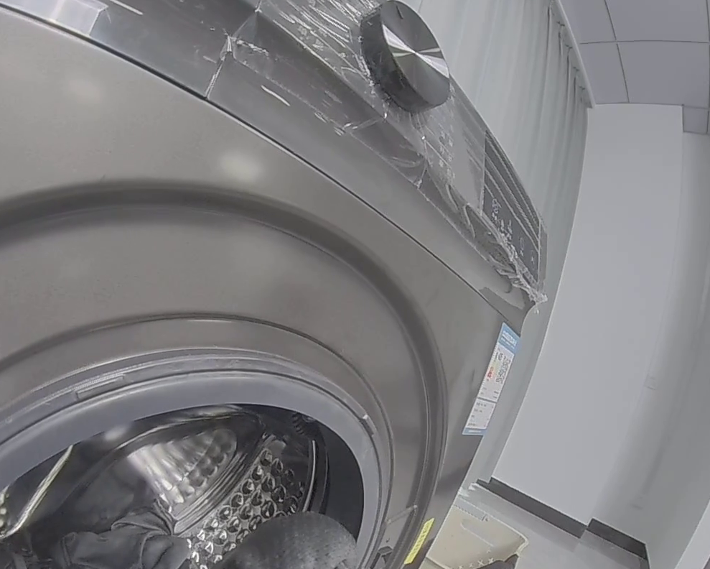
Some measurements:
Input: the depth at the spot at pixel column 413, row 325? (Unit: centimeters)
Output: 23.9 cm
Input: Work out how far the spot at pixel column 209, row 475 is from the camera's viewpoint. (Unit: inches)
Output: 19.2 in
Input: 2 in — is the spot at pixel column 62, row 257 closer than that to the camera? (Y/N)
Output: N
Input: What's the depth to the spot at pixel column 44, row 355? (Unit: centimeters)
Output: 10.2 cm
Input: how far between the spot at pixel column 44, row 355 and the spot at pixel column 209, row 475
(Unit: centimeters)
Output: 48.2 cm
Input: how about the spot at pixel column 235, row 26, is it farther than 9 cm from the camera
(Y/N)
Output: Y
